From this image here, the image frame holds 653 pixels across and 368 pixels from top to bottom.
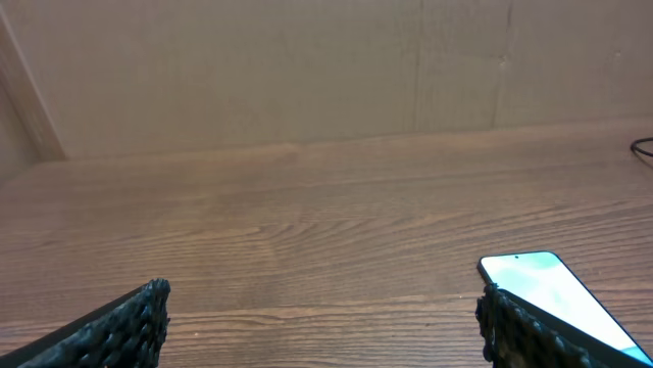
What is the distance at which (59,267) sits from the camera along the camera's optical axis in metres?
0.369

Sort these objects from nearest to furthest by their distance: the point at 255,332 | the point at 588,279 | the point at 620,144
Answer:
the point at 255,332, the point at 588,279, the point at 620,144

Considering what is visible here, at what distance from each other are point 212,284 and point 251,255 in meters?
0.051

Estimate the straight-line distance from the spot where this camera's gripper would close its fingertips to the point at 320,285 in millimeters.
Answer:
231

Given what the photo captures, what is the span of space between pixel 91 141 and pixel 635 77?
989 mm

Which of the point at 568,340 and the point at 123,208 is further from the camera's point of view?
the point at 123,208

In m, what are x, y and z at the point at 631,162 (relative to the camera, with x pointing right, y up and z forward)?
(0.434, 0.033, 0.468)

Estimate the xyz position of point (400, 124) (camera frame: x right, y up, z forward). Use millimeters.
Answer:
(134, 112, 609)

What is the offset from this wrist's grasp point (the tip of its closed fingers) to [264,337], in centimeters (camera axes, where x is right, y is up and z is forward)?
(-5.1, -9.2, 17.8)

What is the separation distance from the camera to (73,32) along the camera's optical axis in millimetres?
527

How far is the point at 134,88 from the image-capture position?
57.0 centimetres

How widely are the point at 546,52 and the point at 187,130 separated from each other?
64.2cm

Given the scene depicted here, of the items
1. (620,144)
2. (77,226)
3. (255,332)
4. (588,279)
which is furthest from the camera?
(620,144)

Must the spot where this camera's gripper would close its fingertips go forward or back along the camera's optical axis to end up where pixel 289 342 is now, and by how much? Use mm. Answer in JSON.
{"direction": "forward", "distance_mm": 173}

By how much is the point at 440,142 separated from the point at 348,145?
0.519 feet

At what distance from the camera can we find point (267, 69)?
0.559 m

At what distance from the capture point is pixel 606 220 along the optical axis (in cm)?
36.7

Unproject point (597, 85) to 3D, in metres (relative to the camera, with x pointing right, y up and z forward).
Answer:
(0.479, 0.177, 0.582)

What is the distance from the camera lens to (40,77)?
559 millimetres

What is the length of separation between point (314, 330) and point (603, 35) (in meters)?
0.655

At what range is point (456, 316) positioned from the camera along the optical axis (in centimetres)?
27.7

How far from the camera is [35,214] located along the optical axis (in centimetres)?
47.4

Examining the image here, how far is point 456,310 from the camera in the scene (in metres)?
0.282

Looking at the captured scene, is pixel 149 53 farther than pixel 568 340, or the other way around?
pixel 149 53

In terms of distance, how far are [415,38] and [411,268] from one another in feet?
1.286

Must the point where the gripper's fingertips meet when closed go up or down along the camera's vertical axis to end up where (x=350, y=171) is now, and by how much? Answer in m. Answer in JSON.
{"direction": "up", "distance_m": 0.055}
